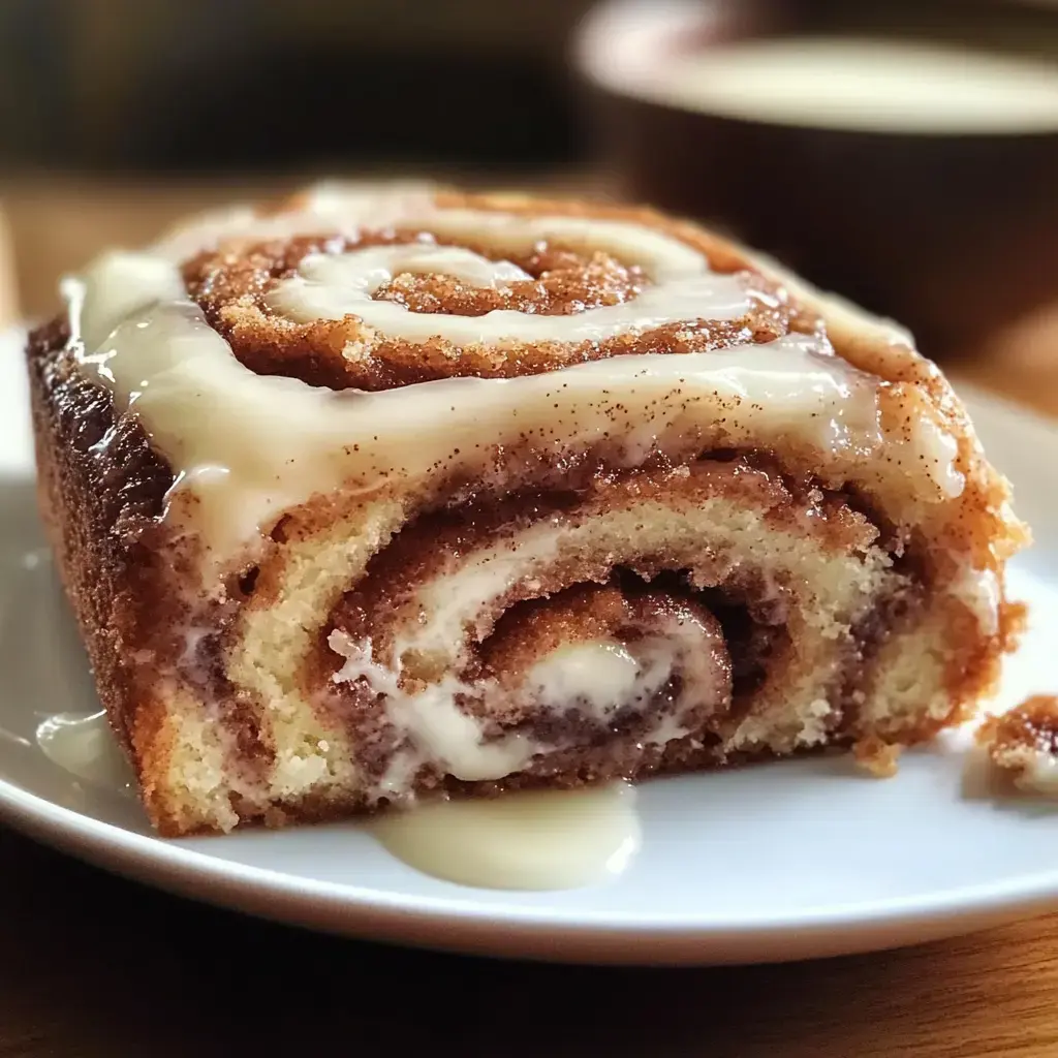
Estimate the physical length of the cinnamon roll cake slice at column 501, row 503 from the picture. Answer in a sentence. End to end, the cinnamon roll cake slice at column 501, row 503 spans about 100 mm.
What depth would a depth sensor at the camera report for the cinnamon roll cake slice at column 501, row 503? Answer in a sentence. The camera sees the cinnamon roll cake slice at column 501, row 503 at a depth of 212 mm.
